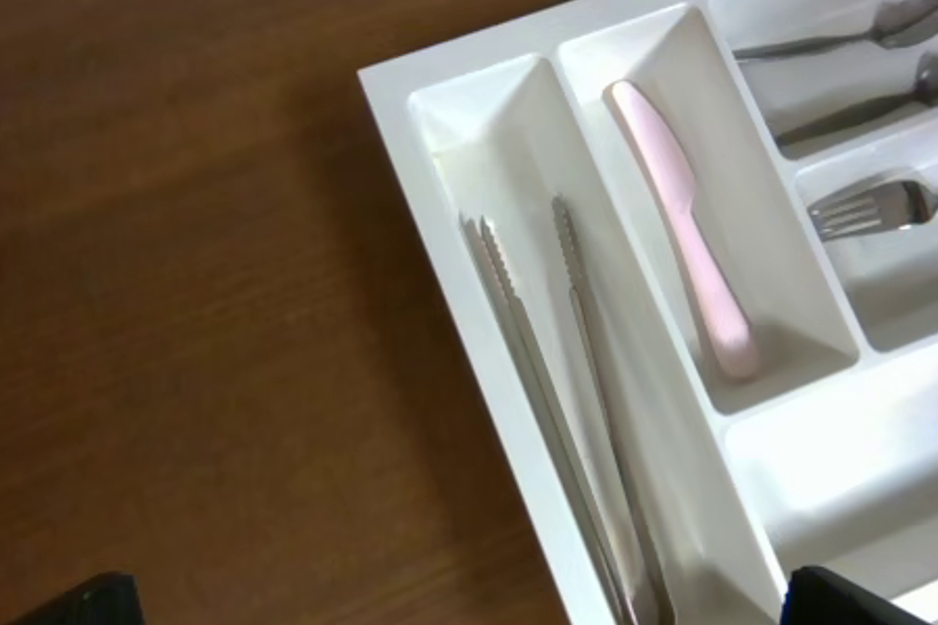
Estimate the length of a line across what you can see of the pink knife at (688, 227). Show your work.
Real span ≈ 17.4 cm
Opposite edges: (628, 82), (750, 376)
Span in the image = √((750 − 628)² + (376 − 82)²) = 318 px
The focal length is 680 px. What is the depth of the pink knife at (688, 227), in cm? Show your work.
Distance = focal length × real span / span in the image = 680 × 17.4 / 318 = 37.2 cm
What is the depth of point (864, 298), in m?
0.368
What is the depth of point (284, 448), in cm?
34.9
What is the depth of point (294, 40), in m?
0.382
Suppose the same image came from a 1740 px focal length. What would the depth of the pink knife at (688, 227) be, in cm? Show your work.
Distance = focal length × real span / span in the image = 1740 × 17.4 / 318 = 95.2 cm
